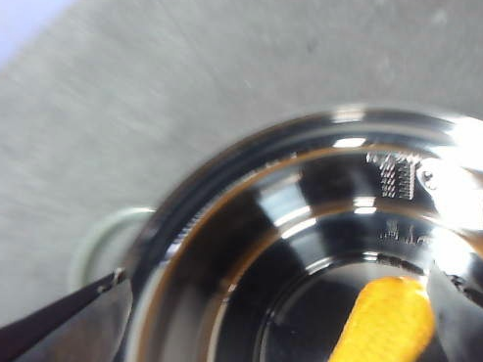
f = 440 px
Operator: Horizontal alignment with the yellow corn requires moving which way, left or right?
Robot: Right.
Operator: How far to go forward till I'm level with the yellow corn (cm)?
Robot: 6.5 cm.
